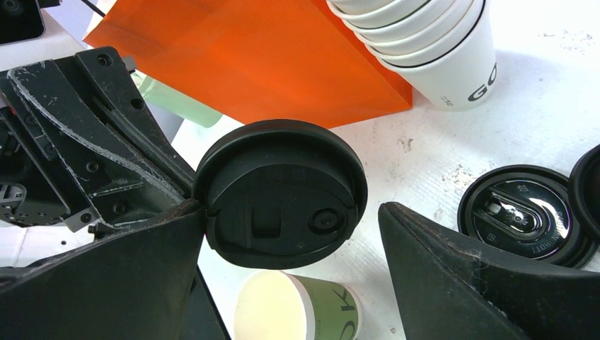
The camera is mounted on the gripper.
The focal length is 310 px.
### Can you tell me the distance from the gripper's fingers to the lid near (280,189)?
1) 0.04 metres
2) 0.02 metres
2

